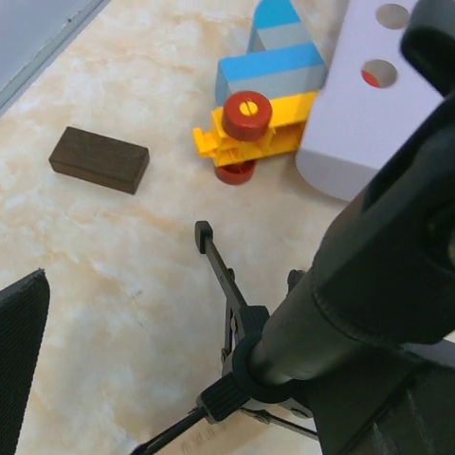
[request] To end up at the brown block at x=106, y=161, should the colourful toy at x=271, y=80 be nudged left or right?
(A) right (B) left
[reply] (B)
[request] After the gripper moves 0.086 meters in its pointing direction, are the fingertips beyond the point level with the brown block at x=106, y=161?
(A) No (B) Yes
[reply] (A)
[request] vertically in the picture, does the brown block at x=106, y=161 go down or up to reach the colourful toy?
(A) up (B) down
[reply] (A)
